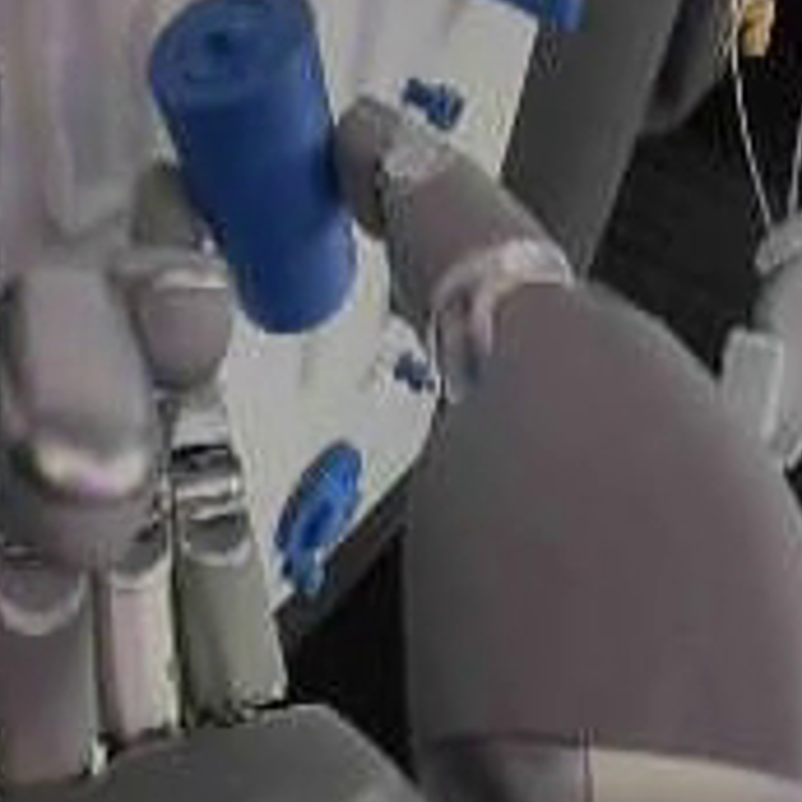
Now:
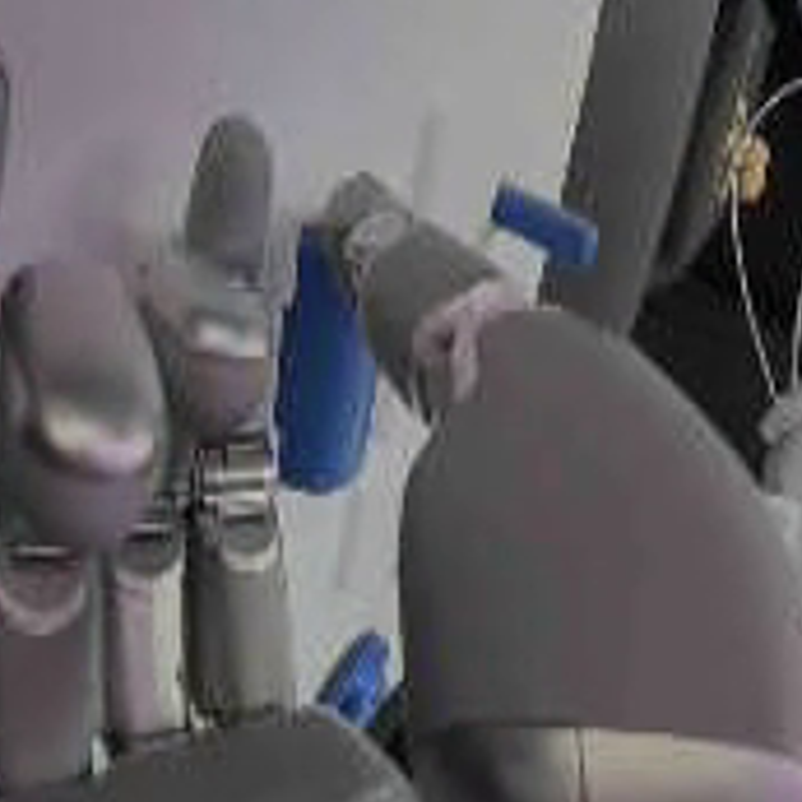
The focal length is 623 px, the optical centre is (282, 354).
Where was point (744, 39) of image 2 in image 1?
out of view
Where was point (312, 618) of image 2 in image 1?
[278, 428]
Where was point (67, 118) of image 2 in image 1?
out of view
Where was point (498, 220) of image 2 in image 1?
out of view
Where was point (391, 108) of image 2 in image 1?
out of view
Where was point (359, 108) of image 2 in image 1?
out of view
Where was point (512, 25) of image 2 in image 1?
out of view
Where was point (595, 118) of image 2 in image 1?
out of view
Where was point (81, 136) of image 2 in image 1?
out of view
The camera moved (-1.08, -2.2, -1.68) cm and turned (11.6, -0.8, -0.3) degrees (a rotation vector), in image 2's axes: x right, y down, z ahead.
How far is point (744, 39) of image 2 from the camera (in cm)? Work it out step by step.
Same point in image 1: out of view, so can't triangulate
Depth by eye ≈ 118.1 cm
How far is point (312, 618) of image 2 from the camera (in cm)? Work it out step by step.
Same point in image 1: (278, 428)
Lens distortion: too large to triangulate
Depth by eye ≈ 26.6 cm
